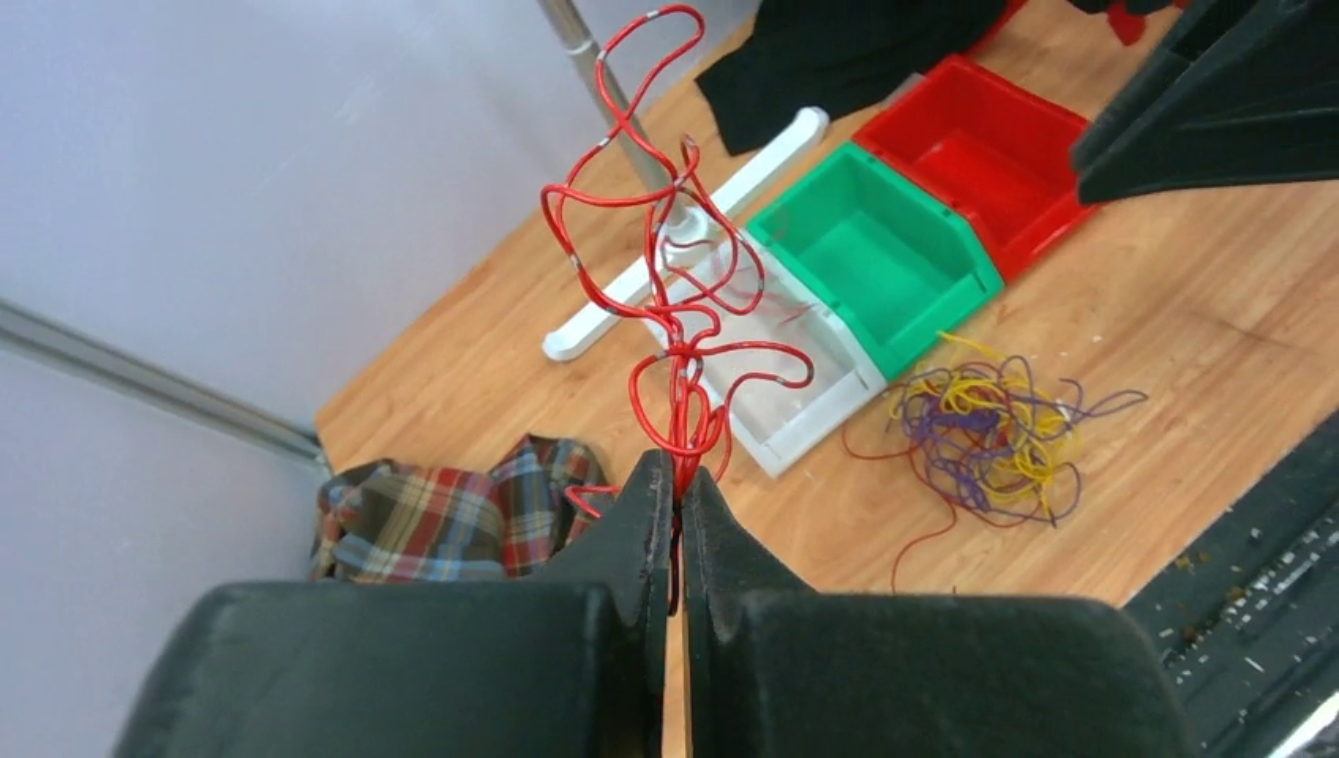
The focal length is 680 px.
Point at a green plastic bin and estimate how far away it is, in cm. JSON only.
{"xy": [877, 245], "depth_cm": 63.2}
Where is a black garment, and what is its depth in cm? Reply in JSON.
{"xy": [829, 54], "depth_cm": 69.6}
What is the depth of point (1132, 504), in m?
0.47
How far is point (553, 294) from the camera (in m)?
0.76
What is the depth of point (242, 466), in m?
0.72
